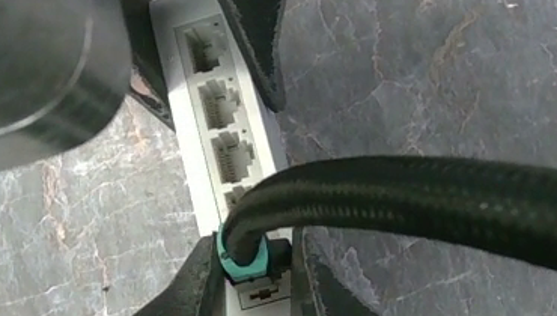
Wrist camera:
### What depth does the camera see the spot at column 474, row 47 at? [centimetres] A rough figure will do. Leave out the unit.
23

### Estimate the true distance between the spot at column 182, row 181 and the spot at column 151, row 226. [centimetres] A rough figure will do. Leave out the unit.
2

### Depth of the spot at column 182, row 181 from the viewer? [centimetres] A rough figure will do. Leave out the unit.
24

